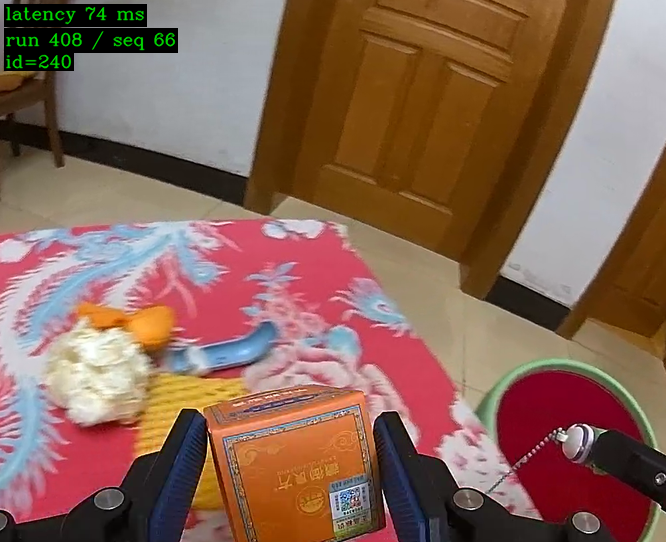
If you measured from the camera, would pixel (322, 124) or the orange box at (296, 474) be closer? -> the orange box at (296, 474)
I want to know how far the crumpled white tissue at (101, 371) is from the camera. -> 0.19 m
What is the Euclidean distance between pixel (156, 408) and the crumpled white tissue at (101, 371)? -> 0.04 m
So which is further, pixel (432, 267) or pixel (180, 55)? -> pixel (432, 267)
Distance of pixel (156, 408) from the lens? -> 0.21 m
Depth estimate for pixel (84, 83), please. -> 1.41 m
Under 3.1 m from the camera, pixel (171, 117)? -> yes
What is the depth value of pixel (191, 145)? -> 1.49 m
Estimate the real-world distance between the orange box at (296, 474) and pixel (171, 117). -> 1.62 m
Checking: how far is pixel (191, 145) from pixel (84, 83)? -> 0.61 m
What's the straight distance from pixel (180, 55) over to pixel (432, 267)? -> 1.26 m
